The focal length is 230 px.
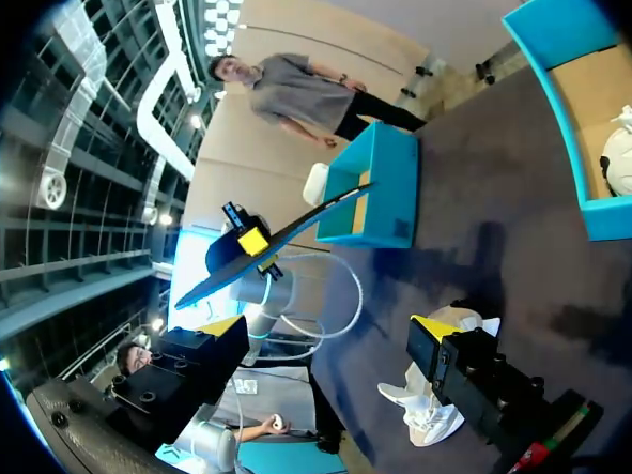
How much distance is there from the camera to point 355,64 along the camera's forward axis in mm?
1647

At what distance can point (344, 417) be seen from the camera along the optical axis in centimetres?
60.1

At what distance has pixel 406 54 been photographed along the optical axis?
144.2cm

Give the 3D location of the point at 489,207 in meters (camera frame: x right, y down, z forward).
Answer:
(0.300, -0.053, 0.306)

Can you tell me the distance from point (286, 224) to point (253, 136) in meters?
0.93

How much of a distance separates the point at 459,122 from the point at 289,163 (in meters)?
1.88

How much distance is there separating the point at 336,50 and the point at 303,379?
8.107ft

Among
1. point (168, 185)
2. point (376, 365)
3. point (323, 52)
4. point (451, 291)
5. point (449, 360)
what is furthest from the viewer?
point (168, 185)

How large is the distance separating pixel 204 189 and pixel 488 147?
7.088 feet

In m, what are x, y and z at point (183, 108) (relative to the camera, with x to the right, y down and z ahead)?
(-3.551, -3.356, 4.479)

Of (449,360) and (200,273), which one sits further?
(200,273)

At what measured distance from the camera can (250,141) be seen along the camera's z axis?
2.00 m

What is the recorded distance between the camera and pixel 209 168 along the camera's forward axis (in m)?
1.93

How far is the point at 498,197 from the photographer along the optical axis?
0.28 m

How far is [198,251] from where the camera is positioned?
1773 millimetres

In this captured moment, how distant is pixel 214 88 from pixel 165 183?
2868mm

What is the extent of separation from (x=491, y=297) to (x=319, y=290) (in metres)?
2.07

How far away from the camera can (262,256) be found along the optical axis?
0.22 metres

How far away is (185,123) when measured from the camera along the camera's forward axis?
15.214 ft

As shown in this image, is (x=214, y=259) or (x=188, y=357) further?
(x=214, y=259)

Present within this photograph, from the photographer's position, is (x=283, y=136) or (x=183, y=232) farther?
(x=283, y=136)

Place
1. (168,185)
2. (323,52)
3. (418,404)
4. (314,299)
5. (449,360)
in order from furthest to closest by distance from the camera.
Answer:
1. (168,185)
2. (314,299)
3. (323,52)
4. (418,404)
5. (449,360)

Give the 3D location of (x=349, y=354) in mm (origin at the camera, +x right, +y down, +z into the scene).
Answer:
(109, 404, 694)
